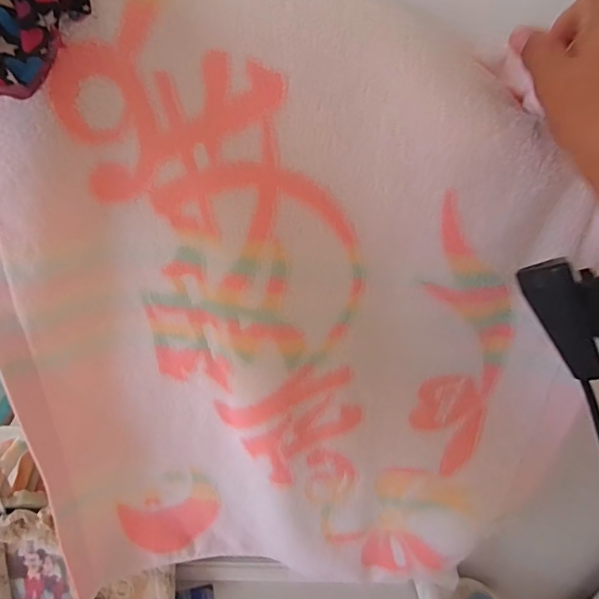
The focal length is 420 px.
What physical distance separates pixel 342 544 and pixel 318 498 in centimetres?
8.0

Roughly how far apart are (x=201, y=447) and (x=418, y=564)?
27.5 cm

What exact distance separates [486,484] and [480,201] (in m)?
0.30

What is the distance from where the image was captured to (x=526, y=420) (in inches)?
15.96

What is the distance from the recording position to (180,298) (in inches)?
12.98

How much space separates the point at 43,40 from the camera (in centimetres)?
20.2

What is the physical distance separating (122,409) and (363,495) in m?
0.26

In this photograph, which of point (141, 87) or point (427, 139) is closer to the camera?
point (141, 87)

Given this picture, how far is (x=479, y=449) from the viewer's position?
435 millimetres

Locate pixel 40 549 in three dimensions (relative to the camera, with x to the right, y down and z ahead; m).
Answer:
(-0.317, 0.304, 0.501)

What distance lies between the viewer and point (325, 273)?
1.061 feet

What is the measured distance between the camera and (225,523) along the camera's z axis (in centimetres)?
50.6

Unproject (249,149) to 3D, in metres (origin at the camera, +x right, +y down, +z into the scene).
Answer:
(-0.033, -0.098, 0.265)

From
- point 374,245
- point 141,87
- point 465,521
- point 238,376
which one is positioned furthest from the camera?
point 465,521

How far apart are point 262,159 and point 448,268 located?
16.0 centimetres

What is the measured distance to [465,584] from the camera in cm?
71.4

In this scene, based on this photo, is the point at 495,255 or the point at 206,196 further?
the point at 495,255

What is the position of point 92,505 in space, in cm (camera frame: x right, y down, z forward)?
(-21.5, 21.1, 42.5)

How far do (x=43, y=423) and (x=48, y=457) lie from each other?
0.04m

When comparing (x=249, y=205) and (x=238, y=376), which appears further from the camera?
(x=238, y=376)

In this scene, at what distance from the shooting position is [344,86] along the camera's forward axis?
25.7 centimetres

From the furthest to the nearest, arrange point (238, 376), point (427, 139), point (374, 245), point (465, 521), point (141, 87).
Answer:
point (465, 521) > point (238, 376) > point (374, 245) > point (427, 139) > point (141, 87)

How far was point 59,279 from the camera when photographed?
0.29m
